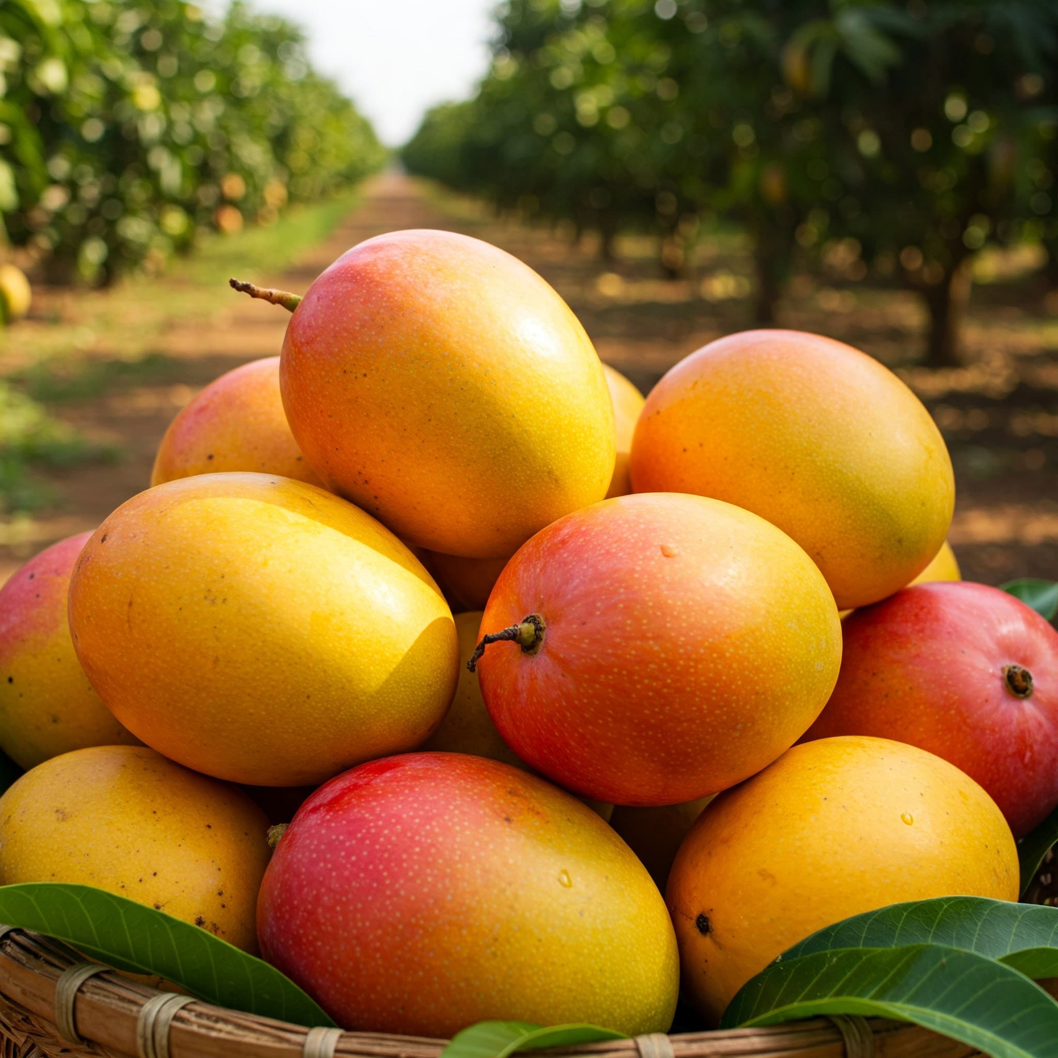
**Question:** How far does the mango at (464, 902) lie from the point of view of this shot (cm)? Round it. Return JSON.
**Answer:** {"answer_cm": 43}

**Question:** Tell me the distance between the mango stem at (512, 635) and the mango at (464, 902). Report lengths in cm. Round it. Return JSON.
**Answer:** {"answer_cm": 8}

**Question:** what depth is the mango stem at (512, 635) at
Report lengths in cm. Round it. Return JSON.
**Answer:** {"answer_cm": 46}

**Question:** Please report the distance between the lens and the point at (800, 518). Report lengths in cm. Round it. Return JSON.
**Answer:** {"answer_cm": 53}

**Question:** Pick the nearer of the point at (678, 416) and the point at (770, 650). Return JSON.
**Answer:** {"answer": "point at (770, 650)"}

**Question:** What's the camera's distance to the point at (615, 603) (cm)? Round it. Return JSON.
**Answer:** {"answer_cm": 45}

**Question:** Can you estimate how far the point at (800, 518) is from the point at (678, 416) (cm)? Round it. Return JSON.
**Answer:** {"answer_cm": 6}

